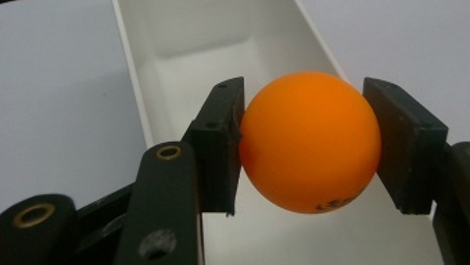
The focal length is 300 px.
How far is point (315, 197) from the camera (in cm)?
8.1
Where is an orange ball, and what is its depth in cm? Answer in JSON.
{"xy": [311, 144], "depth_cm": 7.9}
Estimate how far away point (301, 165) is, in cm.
7.9
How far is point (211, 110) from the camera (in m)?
0.086
